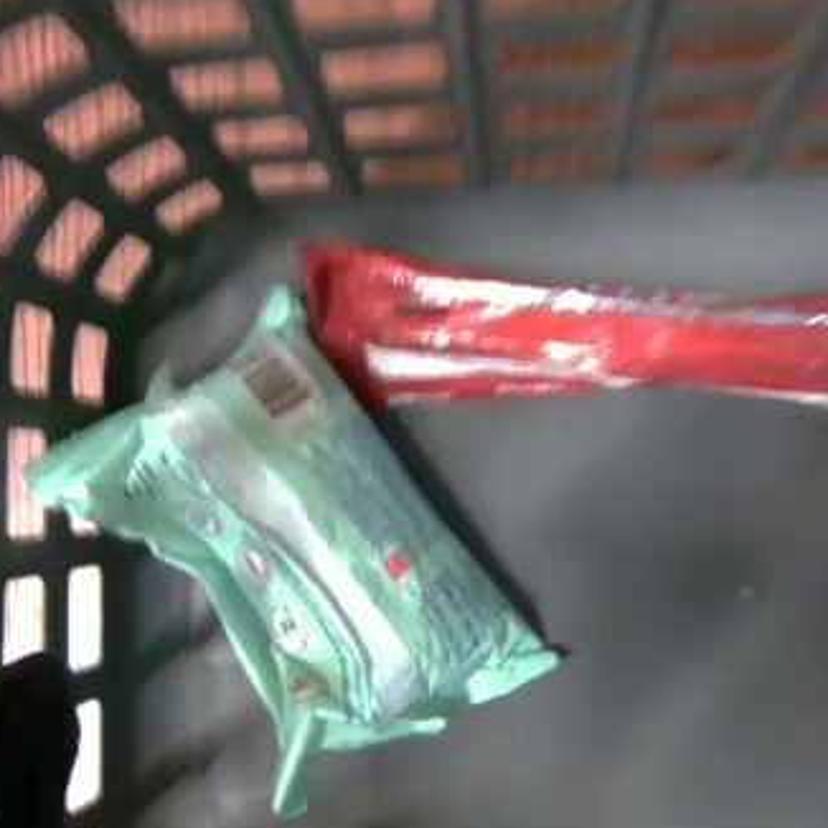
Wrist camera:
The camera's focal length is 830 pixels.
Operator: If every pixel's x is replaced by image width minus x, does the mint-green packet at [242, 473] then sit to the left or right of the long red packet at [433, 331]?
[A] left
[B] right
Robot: B
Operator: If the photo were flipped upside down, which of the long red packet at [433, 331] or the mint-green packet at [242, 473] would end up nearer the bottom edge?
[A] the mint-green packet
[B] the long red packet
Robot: B
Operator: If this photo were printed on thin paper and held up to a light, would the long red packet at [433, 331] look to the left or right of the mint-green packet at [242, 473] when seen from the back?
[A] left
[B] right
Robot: A
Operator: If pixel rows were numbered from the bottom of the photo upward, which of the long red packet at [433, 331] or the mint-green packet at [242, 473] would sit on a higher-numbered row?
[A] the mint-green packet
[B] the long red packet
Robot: B
